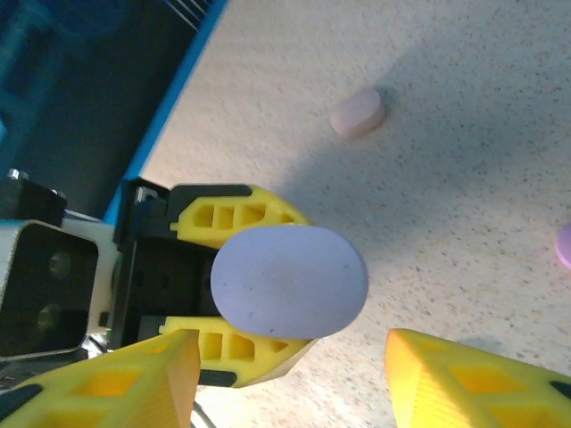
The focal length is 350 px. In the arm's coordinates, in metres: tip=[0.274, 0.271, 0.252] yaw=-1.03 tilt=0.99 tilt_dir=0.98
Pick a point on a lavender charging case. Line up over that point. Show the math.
Lavender charging case: at (288, 281)
Where the gripper would land: (458, 357)
Error right in the image ≈ -0.013 m
Error up in the image ≈ 0.023 m
Image right, in the arm's axes = (cos(yaw), sin(yaw)) = (cos(-1.03), sin(-1.03)) = (0.515, -0.857)
Image up, in the arm's axes = (-sin(yaw), cos(yaw)) = (0.857, 0.515)
Move = error right * image right + error up * image up = -0.013 * (0.515, -0.857) + 0.023 * (0.857, 0.515) = (0.013, 0.023) m
Goal = tip + move = (0.274, 0.271) + (0.013, 0.023) = (0.287, 0.294) m
Length of the move = sqrt(0.013^2 + 0.023^2) = 0.026 m
Lined up before moving (within 0.02 m)? 0.026 >= 0.02, so no
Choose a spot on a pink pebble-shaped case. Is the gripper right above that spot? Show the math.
Pink pebble-shaped case: at (359, 114)
Where the gripper would land: (458, 357)
Error right in the image ≈ -0.049 m
Error up in the image ≈ 0.241 m
Image right, in the arm's axes = (cos(yaw), sin(yaw)) = (cos(-1.03), sin(-1.03)) = (0.515, -0.857)
Image up, in the arm's axes = (-sin(yaw), cos(yaw)) = (0.857, 0.515)
Move = error right * image right + error up * image up = -0.049 * (0.515, -0.857) + 0.241 * (0.857, 0.515) = (0.181, 0.166) m
Goal = tip + move = (0.274, 0.271) + (0.181, 0.166) = (0.455, 0.437) m
Length of the move = sqrt(0.181^2 + 0.166^2) = 0.246 m
Lined up (within 0.02 m)? 0.246 >= 0.02, so no
